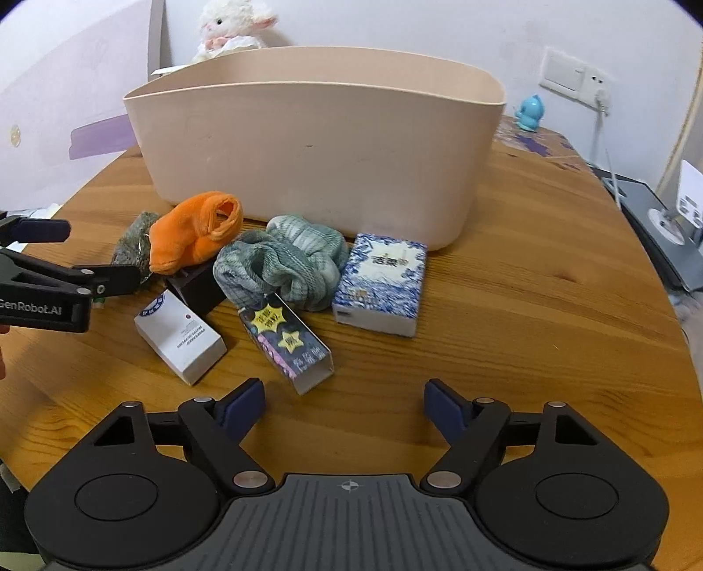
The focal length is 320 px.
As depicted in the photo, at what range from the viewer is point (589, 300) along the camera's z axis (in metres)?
0.210

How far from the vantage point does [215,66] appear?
26.8cm

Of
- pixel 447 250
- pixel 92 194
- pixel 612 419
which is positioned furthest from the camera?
pixel 92 194

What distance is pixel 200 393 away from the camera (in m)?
0.159

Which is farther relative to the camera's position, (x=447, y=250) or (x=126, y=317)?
(x=447, y=250)

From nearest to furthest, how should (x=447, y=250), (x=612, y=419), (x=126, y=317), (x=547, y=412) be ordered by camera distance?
(x=547, y=412), (x=612, y=419), (x=126, y=317), (x=447, y=250)

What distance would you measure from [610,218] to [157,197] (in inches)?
20.03

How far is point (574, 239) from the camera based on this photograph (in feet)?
0.846

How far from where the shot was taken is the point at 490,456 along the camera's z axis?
0.069 meters

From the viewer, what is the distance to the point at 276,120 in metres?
0.158

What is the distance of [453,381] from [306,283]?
9.2cm

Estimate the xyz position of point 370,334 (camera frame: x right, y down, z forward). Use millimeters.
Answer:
(11, 11, 186)

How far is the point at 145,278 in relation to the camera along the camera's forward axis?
0.197 meters

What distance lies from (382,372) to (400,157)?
0.378ft

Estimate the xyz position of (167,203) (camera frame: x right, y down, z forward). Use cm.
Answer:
(-17.5, -10.7, 26.8)

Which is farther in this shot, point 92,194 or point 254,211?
point 92,194

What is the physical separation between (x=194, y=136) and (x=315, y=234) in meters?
0.109

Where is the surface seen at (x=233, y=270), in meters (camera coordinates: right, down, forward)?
(-0.060, -0.023, 0.161)

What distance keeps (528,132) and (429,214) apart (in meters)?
0.442

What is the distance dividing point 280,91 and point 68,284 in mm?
150

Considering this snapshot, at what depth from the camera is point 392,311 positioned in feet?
0.562

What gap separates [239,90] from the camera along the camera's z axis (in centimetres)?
14.4

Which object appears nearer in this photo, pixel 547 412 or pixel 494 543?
pixel 494 543
